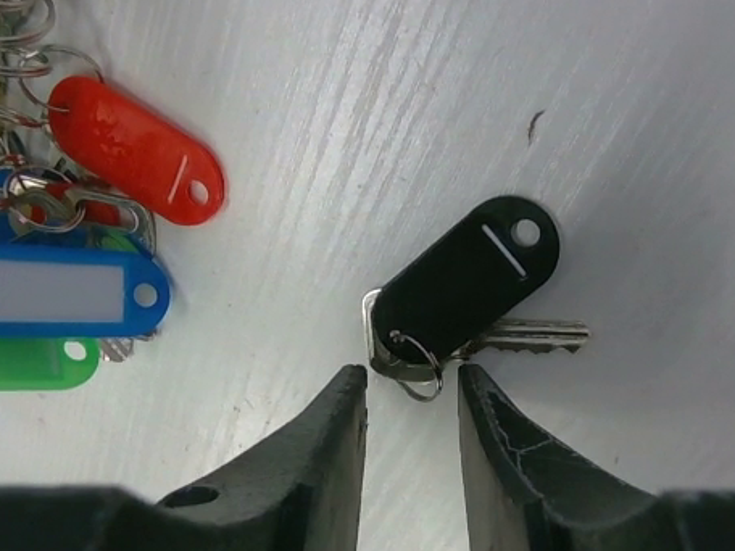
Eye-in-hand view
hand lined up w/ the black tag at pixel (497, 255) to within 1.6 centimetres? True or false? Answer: false
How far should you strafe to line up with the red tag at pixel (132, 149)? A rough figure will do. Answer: 7 centimetres to the left to line up with the red tag at pixel (132, 149).
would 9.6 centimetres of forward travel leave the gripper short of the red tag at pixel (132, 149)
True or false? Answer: false
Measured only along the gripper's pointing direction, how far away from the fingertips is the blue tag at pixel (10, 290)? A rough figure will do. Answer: 1 centimetre more.
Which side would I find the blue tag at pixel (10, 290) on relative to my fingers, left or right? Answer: Confirmed: left.
